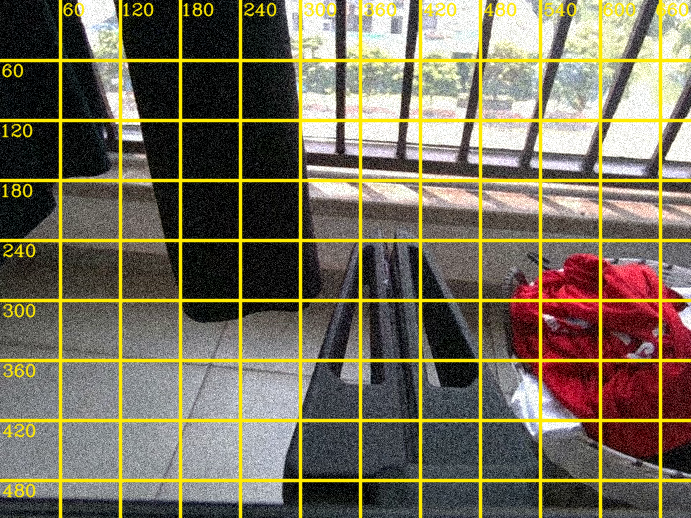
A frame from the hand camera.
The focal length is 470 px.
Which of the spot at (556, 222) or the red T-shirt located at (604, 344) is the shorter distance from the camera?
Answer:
Looking at the spot at (556, 222) and the red T-shirt located at (604, 344), what sits nearer the lens is the red T-shirt located at (604, 344).
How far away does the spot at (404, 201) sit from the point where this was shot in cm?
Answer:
Along the camera's viewing axis, the spot at (404, 201) is 93.2 cm out.
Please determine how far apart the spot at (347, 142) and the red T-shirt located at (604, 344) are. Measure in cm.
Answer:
The red T-shirt located at (604, 344) lies at a distance from the spot at (347, 142) of about 65.0 cm.
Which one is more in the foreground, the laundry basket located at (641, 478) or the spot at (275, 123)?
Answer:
From the camera's viewpoint, the closer of the laundry basket located at (641, 478) and the spot at (275, 123) is the spot at (275, 123).
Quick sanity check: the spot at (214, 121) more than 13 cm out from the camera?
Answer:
Yes.
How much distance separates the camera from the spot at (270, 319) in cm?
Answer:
The spot at (270, 319) has a depth from the camera of 104.6 cm.
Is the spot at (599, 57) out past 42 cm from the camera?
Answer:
Yes.
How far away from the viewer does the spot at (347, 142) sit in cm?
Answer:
The camera is separated from the spot at (347, 142) by 99.3 cm.
